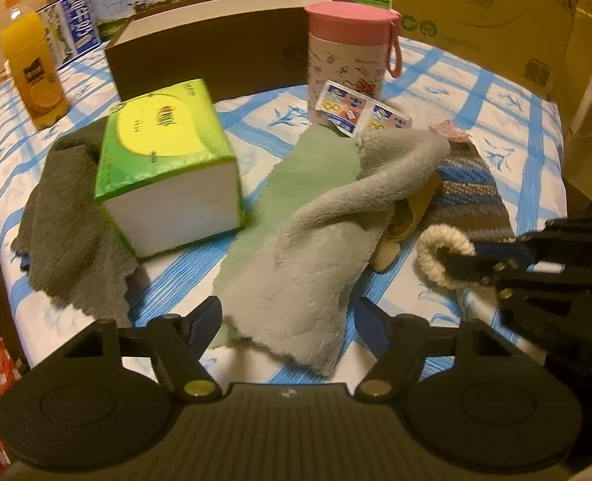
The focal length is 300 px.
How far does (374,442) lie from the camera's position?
0.045m

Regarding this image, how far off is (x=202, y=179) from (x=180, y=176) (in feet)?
0.050

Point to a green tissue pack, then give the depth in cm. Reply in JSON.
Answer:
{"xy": [163, 151], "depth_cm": 17.9}

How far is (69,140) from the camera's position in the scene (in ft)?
0.858

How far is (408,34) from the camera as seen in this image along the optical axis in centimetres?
53.5

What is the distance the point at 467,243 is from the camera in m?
0.174

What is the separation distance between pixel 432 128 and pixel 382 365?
0.335 metres

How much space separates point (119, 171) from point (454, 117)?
1.314ft

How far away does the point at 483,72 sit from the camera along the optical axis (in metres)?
0.442

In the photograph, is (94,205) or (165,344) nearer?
(165,344)

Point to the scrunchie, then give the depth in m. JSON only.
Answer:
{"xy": [438, 248], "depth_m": 0.191}

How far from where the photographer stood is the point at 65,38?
0.536 meters

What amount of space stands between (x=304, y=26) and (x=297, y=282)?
32.3cm

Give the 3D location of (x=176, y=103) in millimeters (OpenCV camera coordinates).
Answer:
(-97, -110, 213)

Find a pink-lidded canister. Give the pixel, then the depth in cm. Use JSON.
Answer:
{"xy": [349, 54], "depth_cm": 24.3}

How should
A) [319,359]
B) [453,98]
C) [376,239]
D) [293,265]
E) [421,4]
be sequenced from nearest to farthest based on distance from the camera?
[319,359]
[293,265]
[376,239]
[453,98]
[421,4]

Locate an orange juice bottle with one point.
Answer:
(30,70)

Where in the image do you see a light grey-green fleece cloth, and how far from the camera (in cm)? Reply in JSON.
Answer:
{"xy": [309, 248], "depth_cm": 17.9}

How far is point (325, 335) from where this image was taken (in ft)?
0.510

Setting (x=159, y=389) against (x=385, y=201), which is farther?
(x=385, y=201)

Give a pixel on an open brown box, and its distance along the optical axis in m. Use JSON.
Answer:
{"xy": [216, 54], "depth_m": 0.305}

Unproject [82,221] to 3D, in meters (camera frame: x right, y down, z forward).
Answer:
(-0.185, -0.014, 0.213)

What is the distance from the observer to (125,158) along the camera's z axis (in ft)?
0.576
